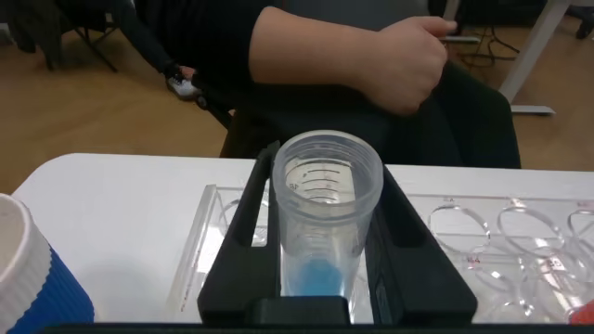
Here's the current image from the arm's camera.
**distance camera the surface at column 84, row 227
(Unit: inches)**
8.8

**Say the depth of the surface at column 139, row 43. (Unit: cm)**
154.2

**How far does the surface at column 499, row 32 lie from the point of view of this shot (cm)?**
237.4

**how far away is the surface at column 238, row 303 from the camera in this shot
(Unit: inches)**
2.9

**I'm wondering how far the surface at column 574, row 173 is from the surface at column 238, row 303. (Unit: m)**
0.336

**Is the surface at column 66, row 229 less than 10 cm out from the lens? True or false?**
False

